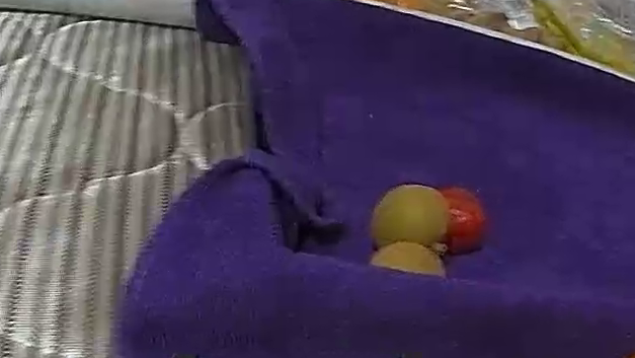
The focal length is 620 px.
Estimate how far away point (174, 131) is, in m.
0.258
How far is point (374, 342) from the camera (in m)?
0.167
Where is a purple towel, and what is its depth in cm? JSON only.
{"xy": [255, 275], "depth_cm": 15.5}
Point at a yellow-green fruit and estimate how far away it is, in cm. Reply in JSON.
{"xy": [412, 210], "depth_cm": 20.3}
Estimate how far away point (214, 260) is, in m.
0.157
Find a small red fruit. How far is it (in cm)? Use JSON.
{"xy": [469, 219], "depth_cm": 22.0}
